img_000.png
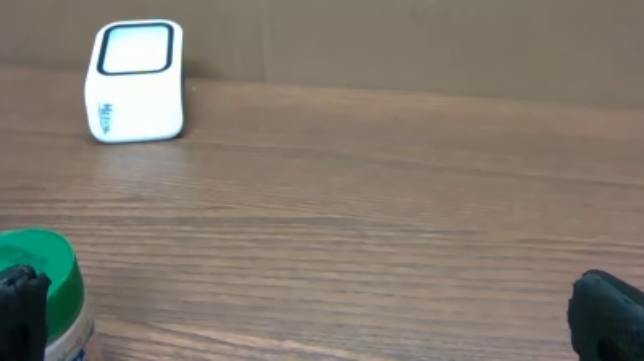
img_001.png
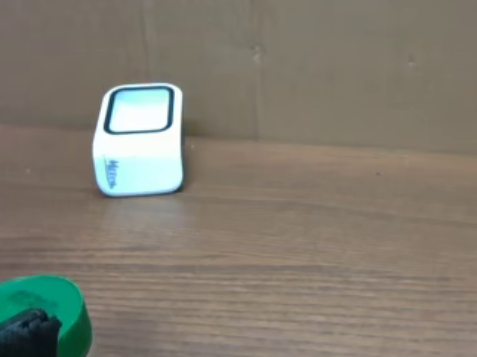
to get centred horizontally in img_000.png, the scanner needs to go right.
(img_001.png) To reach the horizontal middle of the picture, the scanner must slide right.
